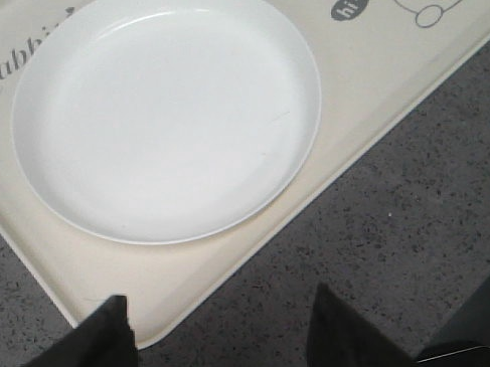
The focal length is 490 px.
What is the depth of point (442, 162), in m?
0.288
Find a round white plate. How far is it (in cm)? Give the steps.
Location: (166, 114)
Endpoints: (12, 121), (318, 121)
Span in the image = 318 - 12 = 306 px
Physical span: about 18.3 cm
Depth = focal length * physical span / span in the image = 490 * 18.3 / 306 = 29.3 cm
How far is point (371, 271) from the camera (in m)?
0.267
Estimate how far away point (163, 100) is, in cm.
31.7
